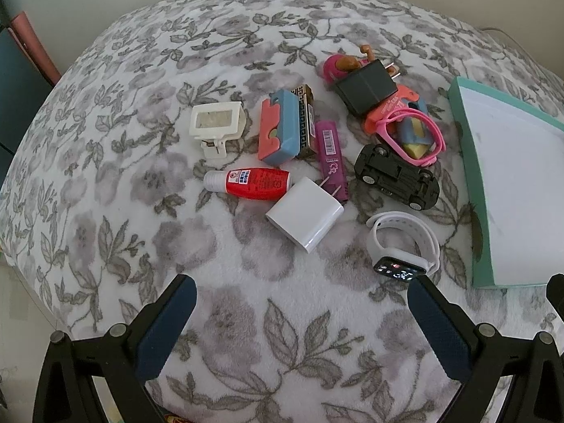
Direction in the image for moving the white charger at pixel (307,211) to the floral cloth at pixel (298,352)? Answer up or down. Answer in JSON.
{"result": "down"}
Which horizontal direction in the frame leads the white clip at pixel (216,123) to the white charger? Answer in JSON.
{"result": "right"}
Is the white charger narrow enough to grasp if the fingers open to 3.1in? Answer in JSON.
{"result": true}
